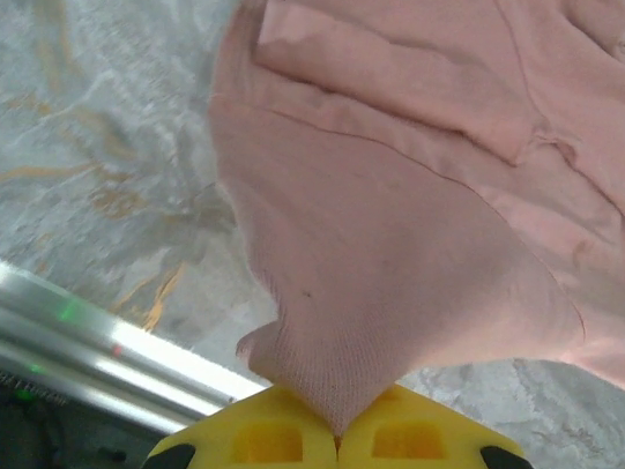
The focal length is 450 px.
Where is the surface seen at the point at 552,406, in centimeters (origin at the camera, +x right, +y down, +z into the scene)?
(21.3, 15.2, 39.2)

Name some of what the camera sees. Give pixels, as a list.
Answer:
- pink shirt (440, 216)

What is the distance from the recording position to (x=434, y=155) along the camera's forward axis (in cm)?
25.6

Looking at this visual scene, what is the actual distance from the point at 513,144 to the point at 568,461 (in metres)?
0.328

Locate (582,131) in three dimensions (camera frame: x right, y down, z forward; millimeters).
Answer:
(180, -69, 291)

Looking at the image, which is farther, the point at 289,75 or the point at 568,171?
the point at 568,171

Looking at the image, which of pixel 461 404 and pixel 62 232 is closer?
pixel 62 232

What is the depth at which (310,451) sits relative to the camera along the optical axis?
2.48 inches

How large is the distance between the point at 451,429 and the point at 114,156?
0.217 meters

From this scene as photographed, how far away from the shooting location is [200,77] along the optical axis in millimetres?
241

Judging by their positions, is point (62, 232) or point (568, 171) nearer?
point (62, 232)

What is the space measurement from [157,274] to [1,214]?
0.078m

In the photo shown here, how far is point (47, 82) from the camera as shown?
0.218 meters

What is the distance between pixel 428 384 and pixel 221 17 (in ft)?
0.920

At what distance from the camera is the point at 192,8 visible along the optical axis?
0.234m

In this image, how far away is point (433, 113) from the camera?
0.834ft

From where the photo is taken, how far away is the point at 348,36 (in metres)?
0.239

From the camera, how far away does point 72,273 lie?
23.6cm
